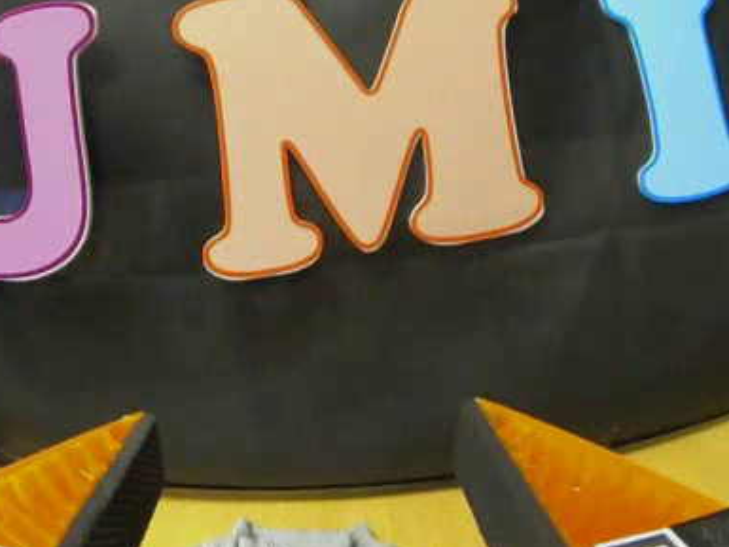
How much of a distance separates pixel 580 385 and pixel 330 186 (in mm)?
364

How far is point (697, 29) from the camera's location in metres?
0.551

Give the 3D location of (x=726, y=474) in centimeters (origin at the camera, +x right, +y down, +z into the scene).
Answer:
(37.3, 26.0, 52.2)

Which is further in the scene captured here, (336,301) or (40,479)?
(336,301)

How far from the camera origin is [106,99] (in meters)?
0.518

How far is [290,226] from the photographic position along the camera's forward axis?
0.563 metres

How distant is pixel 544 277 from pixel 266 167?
310mm

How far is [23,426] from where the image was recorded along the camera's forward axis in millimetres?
611

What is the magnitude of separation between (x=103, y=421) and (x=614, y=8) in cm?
74.5

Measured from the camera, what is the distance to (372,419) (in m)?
0.630

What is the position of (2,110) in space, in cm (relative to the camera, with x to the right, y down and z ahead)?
(-36.4, -17.0, 51.0)

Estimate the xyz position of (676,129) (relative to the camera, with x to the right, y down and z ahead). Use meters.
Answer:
(0.337, -0.154, 0.569)

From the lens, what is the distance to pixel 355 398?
0.623 meters

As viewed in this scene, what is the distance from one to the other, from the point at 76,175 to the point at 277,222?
0.200 meters

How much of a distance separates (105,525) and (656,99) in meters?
0.635

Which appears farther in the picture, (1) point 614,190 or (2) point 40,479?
(1) point 614,190

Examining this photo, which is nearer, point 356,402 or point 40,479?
point 40,479

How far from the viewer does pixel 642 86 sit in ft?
1.848

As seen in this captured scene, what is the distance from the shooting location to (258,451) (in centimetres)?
62.8

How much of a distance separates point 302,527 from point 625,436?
0.373 meters

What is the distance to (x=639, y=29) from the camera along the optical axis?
0.548 m
